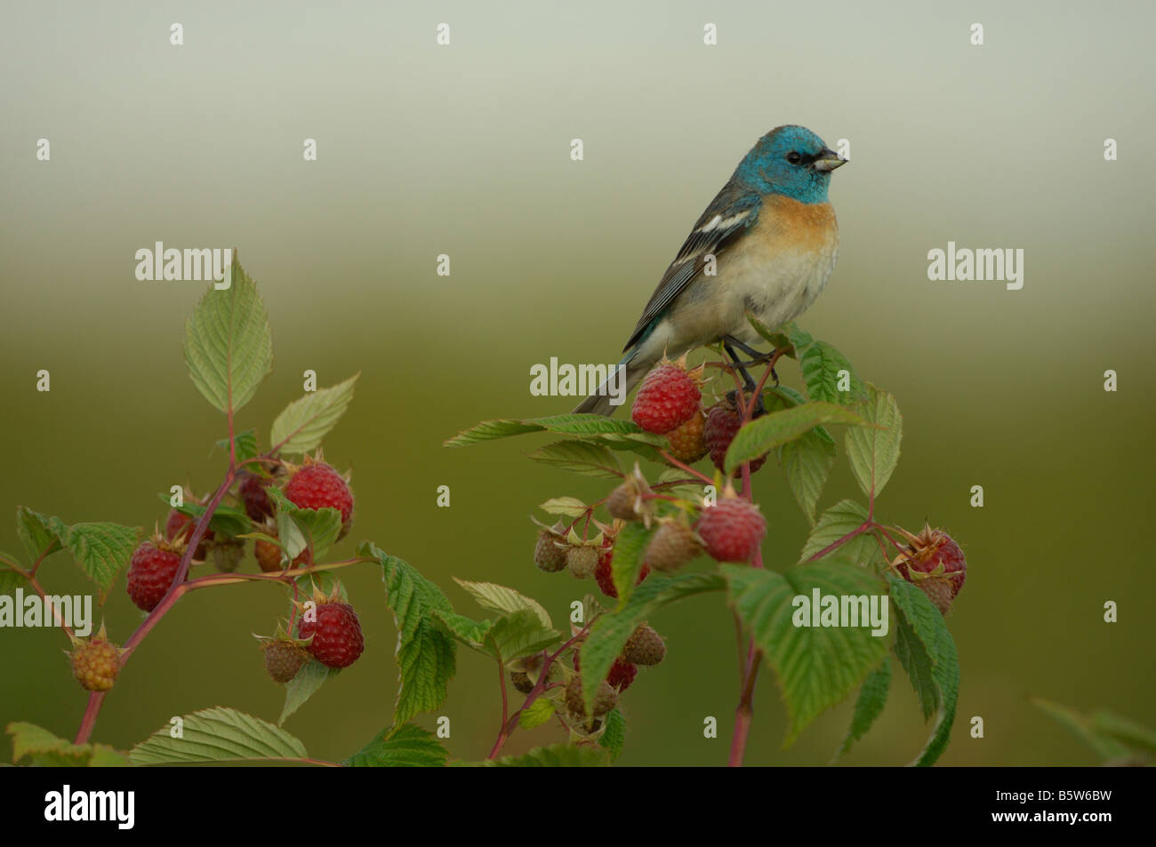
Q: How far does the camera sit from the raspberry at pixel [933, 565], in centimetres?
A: 73.4 centimetres
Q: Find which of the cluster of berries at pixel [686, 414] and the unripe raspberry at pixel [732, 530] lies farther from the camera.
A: the cluster of berries
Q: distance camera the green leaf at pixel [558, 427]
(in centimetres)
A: 68.8 centimetres
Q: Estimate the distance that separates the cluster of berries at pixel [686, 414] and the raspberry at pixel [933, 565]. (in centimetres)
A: 12.6 centimetres
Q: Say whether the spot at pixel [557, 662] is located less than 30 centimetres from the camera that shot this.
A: no
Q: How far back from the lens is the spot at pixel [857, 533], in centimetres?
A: 71.0 centimetres
